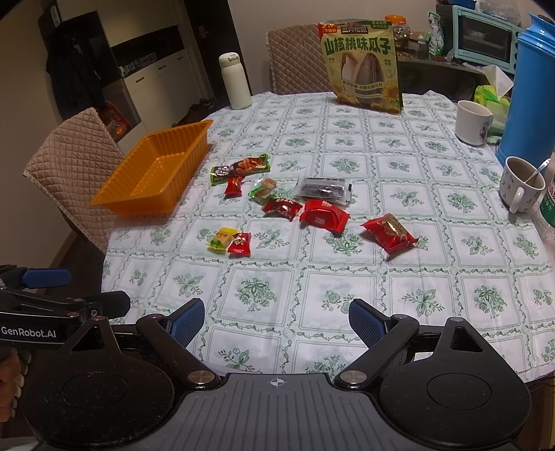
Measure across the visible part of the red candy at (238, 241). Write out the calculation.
Real span ≈ 3.1 cm
Edges: (238, 255), (239, 233)
Span in the image = √((239 - 238)² + (255 - 233)²) = 22 px
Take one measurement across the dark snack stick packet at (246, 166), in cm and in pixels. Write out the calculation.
Real span ≈ 11.2 cm
Edges: (210, 176), (267, 162)
Span in the image = √((267 - 210)² + (176 - 162)²) = 59 px
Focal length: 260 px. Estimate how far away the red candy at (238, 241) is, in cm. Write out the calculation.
Distance from the camera = focal length · real span / span in the image = 260 · 3.1 / 22 = 36.6 cm
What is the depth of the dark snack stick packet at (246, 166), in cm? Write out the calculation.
Distance from the camera = focal length · real span / span in the image = 260 · 11.2 / 59 = 49.4 cm
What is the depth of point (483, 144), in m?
0.42
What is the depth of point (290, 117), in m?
0.62
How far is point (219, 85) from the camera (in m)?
2.94
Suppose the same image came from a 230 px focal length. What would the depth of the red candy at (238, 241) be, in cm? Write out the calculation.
Distance from the camera = focal length · real span / span in the image = 230 · 3.1 / 22 = 32.4 cm
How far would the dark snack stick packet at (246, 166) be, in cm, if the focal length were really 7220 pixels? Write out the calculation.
Distance from the camera = focal length · real span / span in the image = 7220 · 11.2 / 59 = 1370.6 cm
